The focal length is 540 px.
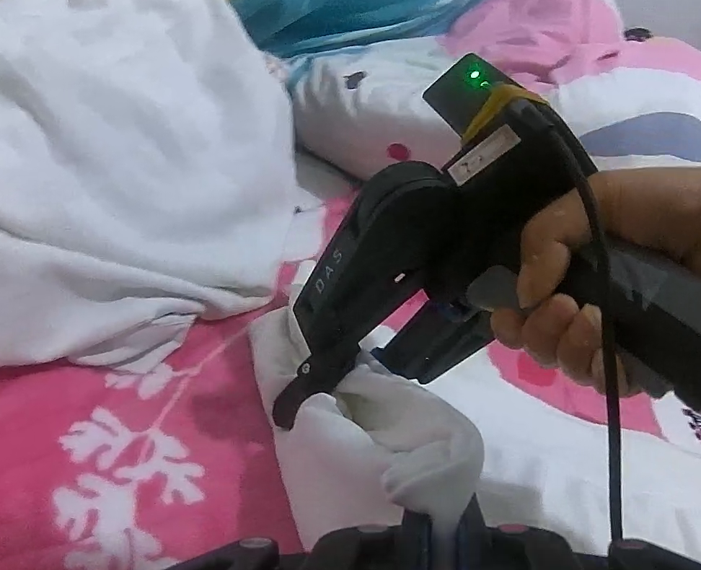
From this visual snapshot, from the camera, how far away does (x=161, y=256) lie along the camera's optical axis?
0.957ft

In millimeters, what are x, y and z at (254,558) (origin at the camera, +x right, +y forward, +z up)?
(-18, 85, -46)

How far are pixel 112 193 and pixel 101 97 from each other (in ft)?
0.193

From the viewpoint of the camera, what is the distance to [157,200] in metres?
0.298

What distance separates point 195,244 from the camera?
1.031 ft

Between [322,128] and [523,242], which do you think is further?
[322,128]

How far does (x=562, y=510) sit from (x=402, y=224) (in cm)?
22.6

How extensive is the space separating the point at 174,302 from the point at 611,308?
8.81 inches

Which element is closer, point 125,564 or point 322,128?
point 125,564

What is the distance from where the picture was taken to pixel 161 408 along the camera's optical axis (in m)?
0.260

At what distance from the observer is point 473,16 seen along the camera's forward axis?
55.9 centimetres

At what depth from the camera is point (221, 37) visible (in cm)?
34.2

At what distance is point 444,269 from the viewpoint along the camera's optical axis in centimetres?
21.3

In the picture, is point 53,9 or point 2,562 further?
point 53,9

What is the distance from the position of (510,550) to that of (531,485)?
9.73 inches

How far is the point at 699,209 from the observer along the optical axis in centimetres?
16.0

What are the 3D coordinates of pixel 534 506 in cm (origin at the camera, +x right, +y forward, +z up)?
(11.1, 29.7, -13.5)

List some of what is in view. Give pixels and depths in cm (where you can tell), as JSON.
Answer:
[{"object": "white garment", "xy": [428, 441]}, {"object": "pink floral blanket", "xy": [2, 462], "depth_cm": 19.7}]
